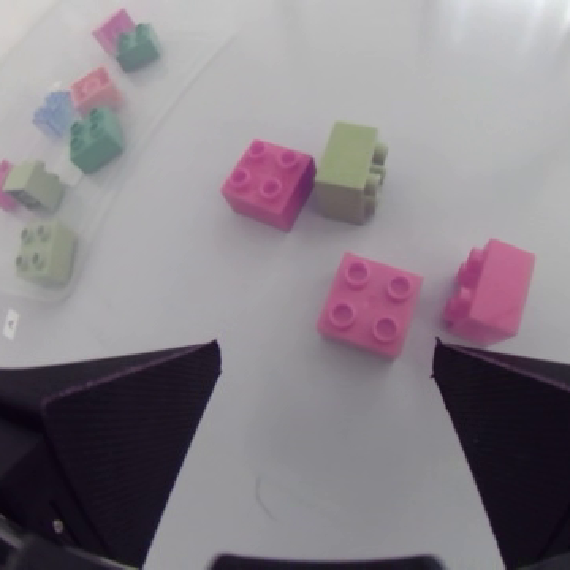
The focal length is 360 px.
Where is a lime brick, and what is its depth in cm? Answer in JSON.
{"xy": [352, 170], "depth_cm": 13.4}
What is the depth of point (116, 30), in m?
0.224
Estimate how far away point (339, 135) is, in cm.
14.1
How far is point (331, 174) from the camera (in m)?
0.134
